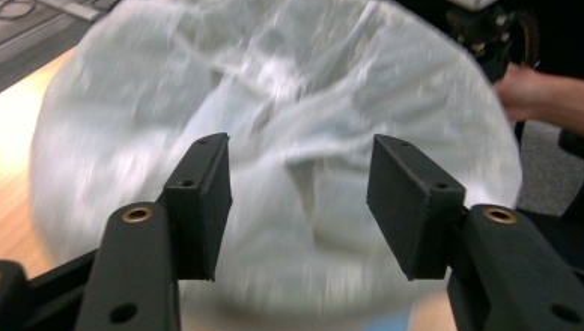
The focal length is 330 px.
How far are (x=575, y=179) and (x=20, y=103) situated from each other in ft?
5.223

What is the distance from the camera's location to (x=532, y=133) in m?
1.326

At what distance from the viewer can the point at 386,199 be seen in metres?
0.100

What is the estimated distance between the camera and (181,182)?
0.078 metres

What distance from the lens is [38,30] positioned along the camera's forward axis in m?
1.526

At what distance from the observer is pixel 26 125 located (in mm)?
386

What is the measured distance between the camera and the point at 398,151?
3.88 inches

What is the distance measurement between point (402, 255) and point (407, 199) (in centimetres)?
1.5

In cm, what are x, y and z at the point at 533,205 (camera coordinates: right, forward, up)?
(81.9, 112.5, -13.6)

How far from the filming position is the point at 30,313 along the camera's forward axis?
60 mm

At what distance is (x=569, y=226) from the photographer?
45.7 centimetres

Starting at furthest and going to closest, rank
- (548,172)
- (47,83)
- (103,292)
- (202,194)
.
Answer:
(548,172) > (47,83) > (202,194) > (103,292)

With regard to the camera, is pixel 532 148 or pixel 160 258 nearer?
pixel 160 258

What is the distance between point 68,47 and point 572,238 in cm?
187.2

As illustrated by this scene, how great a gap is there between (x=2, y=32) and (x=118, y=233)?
205.2cm

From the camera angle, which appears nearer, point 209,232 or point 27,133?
point 209,232

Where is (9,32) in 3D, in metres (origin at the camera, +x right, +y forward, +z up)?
(-1.333, 1.496, 0.630)
